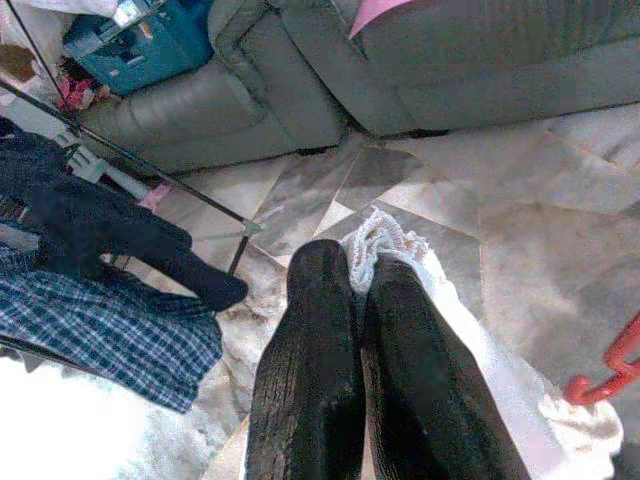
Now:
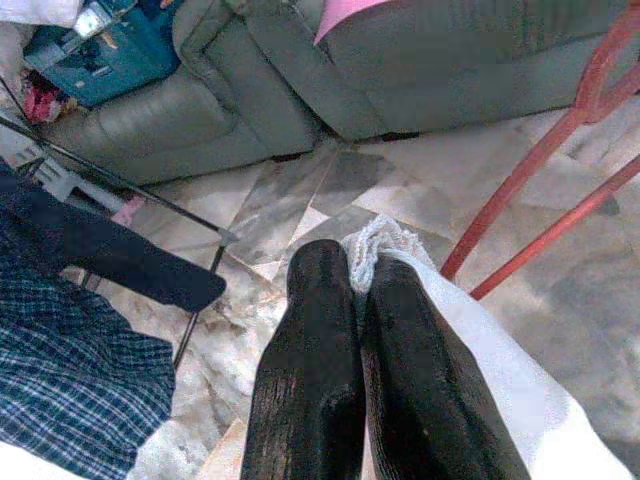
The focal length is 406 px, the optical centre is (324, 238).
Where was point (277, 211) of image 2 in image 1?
[302, 204]
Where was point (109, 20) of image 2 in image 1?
[147, 10]
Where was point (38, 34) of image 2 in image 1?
[77, 23]
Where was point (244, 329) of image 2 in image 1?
[266, 319]
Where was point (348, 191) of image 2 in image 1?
[373, 186]
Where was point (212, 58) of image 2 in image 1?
[245, 49]
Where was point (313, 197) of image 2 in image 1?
[338, 191]
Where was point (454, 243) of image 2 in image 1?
[480, 242]
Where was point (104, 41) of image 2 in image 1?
[141, 31]
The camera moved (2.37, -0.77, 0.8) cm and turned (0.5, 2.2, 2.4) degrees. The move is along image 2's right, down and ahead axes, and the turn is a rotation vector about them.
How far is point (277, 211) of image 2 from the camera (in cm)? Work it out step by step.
Same point in image 1: (302, 204)
Lens distortion: small
Without the rotation = (302, 204) rotated by (-0.5, -2.2, -2.4) degrees = (285, 209)
Shift in x = 285 - 277 = 8 px, too small to triangulate
Depth: about 127.4 cm
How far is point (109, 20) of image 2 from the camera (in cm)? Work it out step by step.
Same point in image 1: (147, 10)
Lens distortion: small
Without the rotation = (147, 10) rotated by (-0.5, -2.2, -2.4) degrees = (120, 19)
Shift in x = 120 - 109 = 11 px
Pixels from centre = 120 - 324 = -204 px
Depth = (focal length * move right - pixels from centre * move ahead) / shift = (406 * 2.37 - (-204) * 0.8) / 11 = (962.22 - (-163.2)) / 11 = 1125.42 / 11 = 102.3 cm
